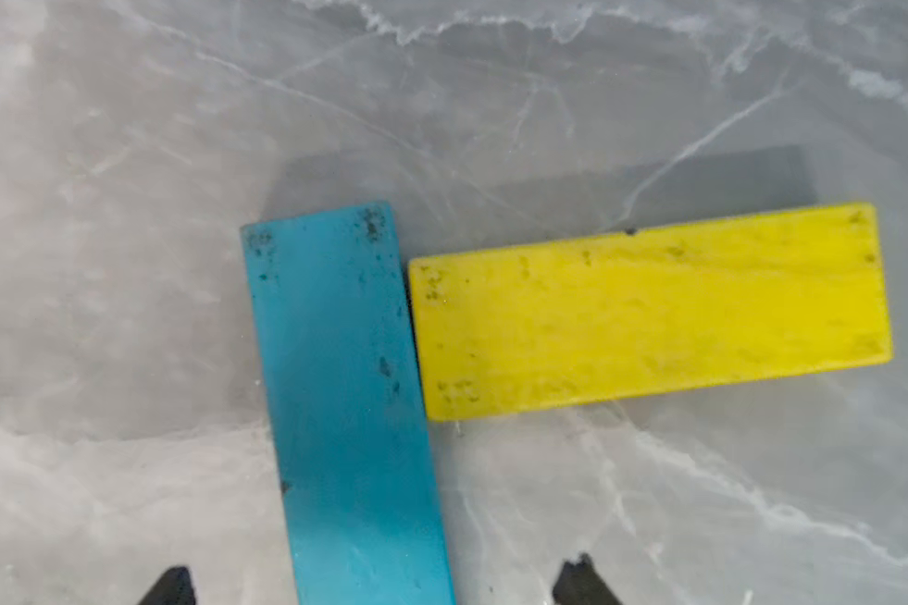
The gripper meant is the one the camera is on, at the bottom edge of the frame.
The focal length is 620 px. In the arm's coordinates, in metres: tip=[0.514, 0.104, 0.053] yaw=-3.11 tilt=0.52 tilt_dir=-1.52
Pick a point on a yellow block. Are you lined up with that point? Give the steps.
Yellow block: at (650, 313)
Going straight down, the gripper lands at: (385, 543)
Gap right in the picture ≈ 0.050 m
Gap up in the picture ≈ 0.040 m
Picture right, in the arm's axes = (cos(yaw), sin(yaw)) = (cos(-3.11), sin(-3.11)) = (-1.000, -0.032)
Picture up, in the arm's axes = (-sin(yaw), cos(yaw)) = (0.032, -1.000)
Move = gap right * picture right + gap up * picture up = 0.050 * (-1.000, -0.032) + 0.040 * (0.032, -1.000) = (-0.049, -0.042) m
Target = tip + move = (0.514, 0.104) + (-0.049, -0.042) = (0.465, 0.062) m
Length of the move = sqrt((-0.049)^2 + (-0.042)^2) = 0.065 m
Lined up (within 0.02 m)? 0.065 >= 0.02, so no
